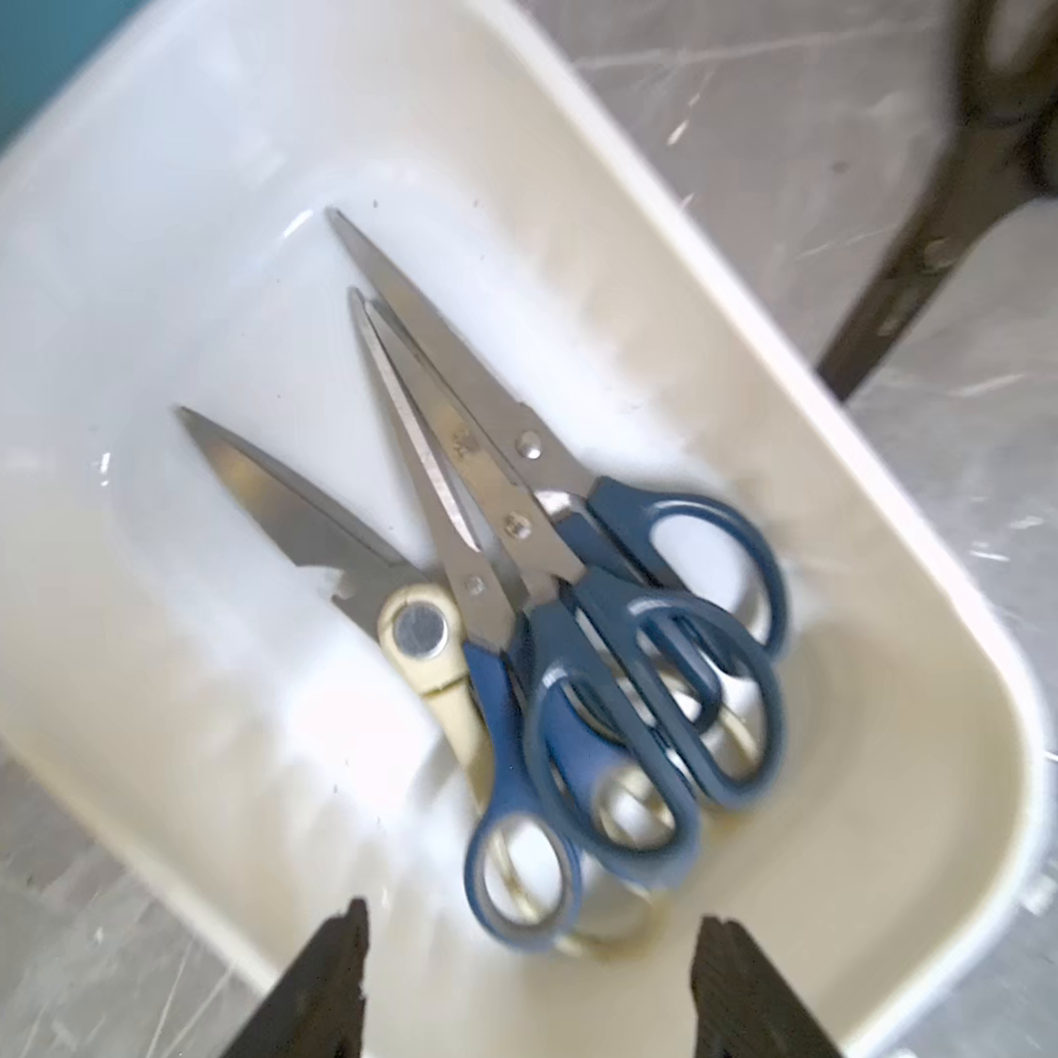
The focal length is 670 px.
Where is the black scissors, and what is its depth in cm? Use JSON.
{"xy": [1017, 159], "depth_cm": 18.8}
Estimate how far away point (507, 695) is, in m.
0.181
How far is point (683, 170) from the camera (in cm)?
18.7
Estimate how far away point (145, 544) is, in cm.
19.0
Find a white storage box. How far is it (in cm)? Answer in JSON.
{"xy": [133, 276], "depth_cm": 16.1}
